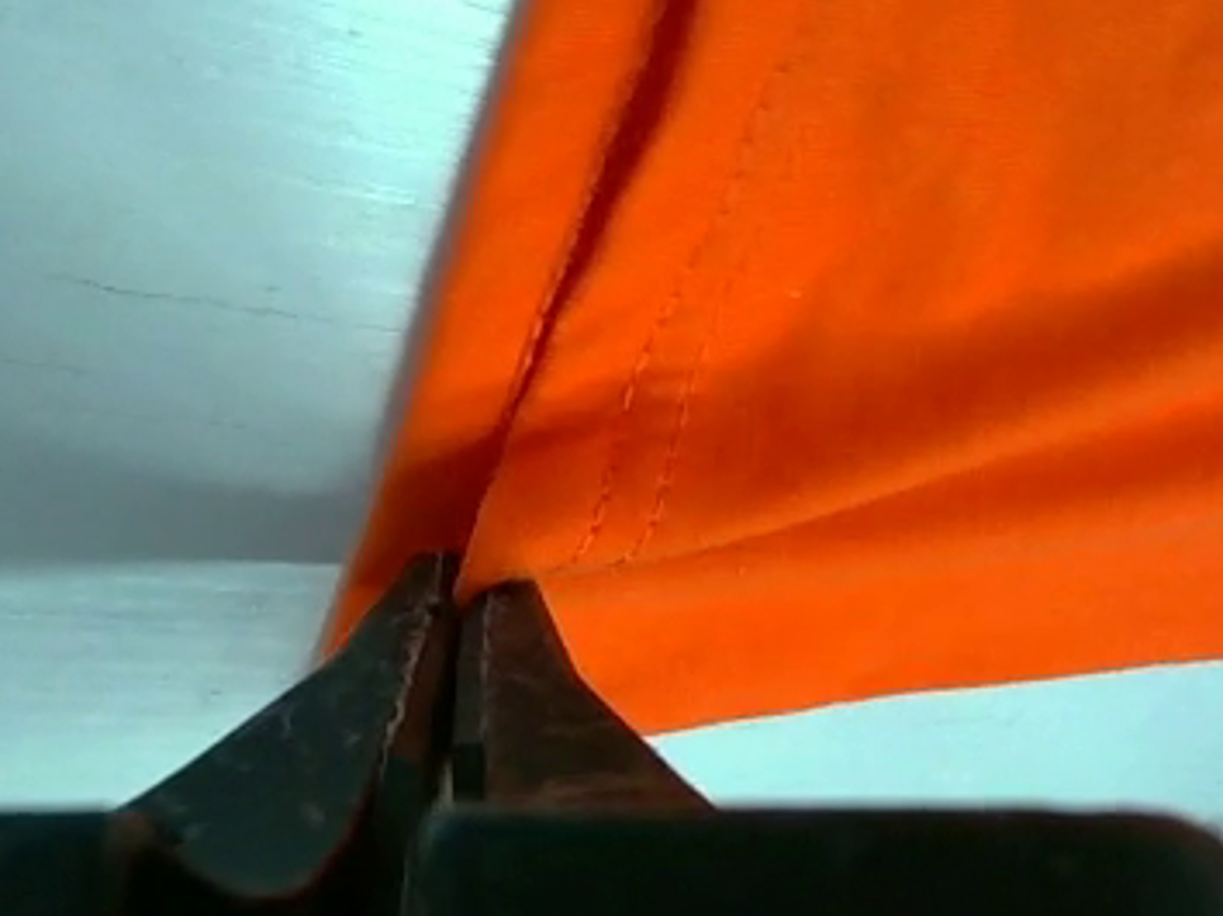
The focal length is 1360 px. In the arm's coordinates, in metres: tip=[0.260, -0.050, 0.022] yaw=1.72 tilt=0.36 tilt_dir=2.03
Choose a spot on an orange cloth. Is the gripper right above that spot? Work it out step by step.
Orange cloth: at (1051, 226)
Spot straight below the gripper: (451, 551)
Offset right in the image ≈ 0.065 m
Offset up in the image ≈ 0.033 m
Image right, in the arm's axes = (cos(yaw), sin(yaw)) = (cos(1.72), sin(1.72)) = (-0.149, 0.989)
Image up, in the arm's axes = (-sin(yaw), cos(yaw)) = (-0.989, -0.149)
Move = offset right × image right + offset up × image up = 0.065 × (-0.149, 0.989) + 0.033 × (-0.989, -0.149) = (-0.042, 0.059) m
New position = tip + move = (0.260, -0.050) + (-0.042, 0.059) = (0.218, 0.009) m
Length of the move = √((-0.042)² + 0.059²) = 0.072 m
Lined up (within 0.02 m)? 0.072 ≥ 0.02, so no
